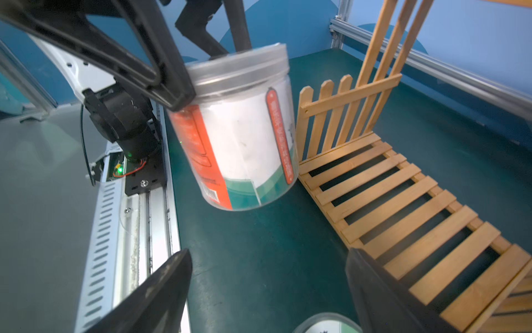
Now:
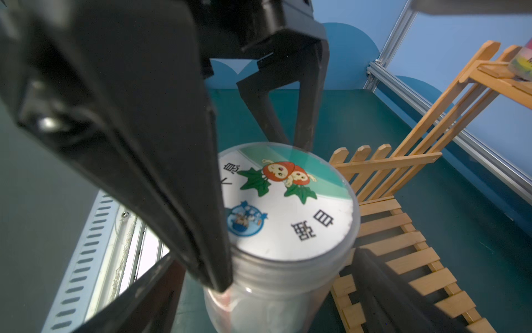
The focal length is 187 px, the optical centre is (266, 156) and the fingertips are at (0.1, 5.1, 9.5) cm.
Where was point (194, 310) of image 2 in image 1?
[211, 268]
